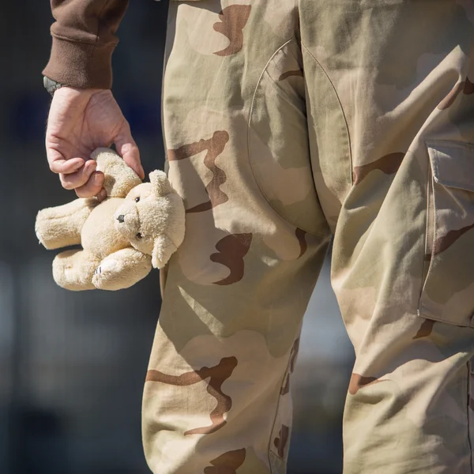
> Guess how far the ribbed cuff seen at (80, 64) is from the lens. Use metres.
It's about 1.49 meters away.
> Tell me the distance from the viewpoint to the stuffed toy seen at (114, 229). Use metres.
That's 1.47 meters.
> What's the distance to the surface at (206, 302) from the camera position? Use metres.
Roughly 1.43 meters from the viewpoint.
